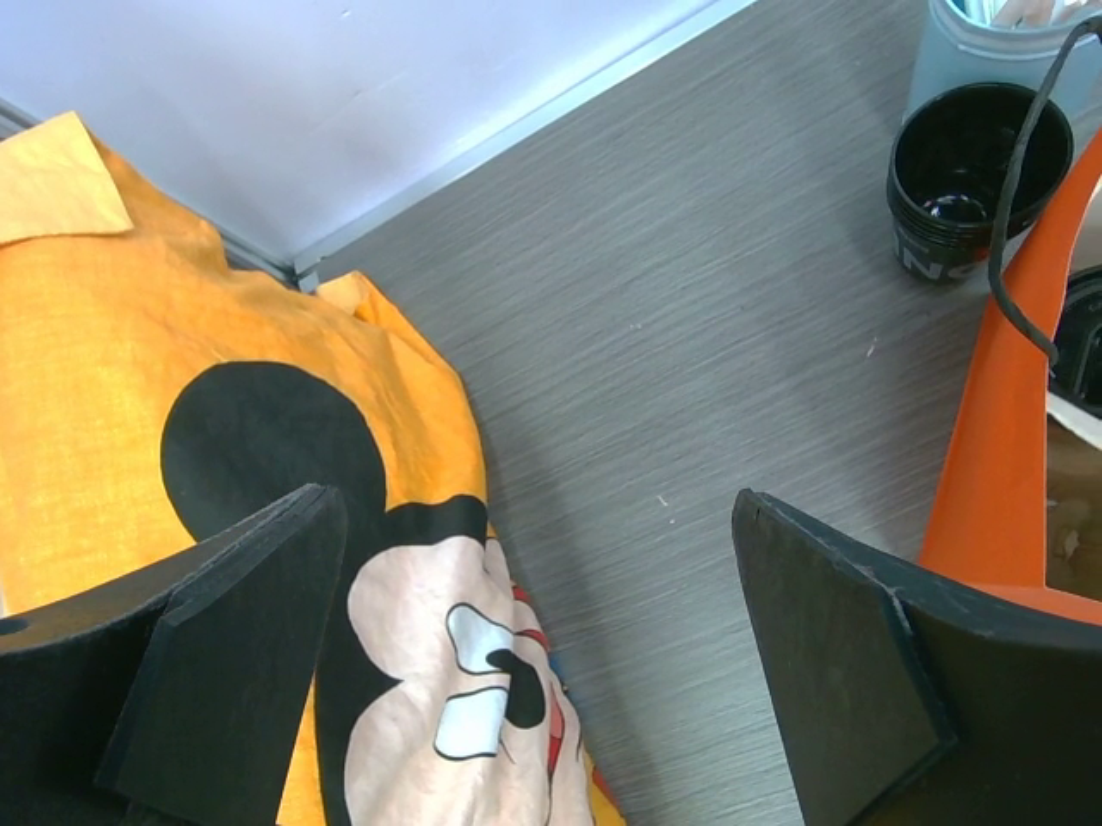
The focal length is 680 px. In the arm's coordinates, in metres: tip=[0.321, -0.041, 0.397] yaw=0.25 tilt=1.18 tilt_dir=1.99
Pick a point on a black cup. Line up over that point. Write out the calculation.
Black cup: at (951, 154)
Spot straight below the gripper: (737, 568)
Offset right in the image ~ 0.163 m
Offset up in the image ~ 0.251 m
Image right, in the arm's axes = (cos(yaw), sin(yaw)) = (cos(0.25), sin(0.25)) = (0.969, 0.247)
Image up, in the arm's axes = (-sin(yaw), cos(yaw)) = (-0.247, 0.969)
Move = offset right * image right + offset up * image up = 0.163 * (0.969, 0.247) + 0.251 * (-0.247, 0.969) = (0.096, 0.283) m
Goal = tip + move = (0.321, -0.041) + (0.096, 0.283) = (0.417, 0.242) m
Distance to move = sqrt(0.096**2 + 0.283**2) = 0.299 m
Lined up to begin with (within 0.02 m)? 0.299 >= 0.02, so no
